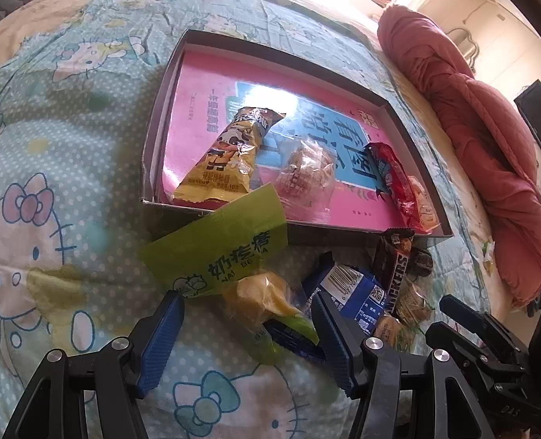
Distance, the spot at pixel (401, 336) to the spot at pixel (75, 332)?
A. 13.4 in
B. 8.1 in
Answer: B
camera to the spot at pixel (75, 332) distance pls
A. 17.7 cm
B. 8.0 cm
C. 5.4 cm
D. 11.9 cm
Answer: B
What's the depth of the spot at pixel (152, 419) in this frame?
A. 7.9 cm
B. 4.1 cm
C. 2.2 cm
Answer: A
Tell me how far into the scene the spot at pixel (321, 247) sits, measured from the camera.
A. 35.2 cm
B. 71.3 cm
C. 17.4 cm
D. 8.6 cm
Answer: C
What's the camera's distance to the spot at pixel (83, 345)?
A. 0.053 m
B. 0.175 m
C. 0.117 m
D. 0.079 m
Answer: D
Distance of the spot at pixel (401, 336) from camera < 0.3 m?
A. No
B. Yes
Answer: B
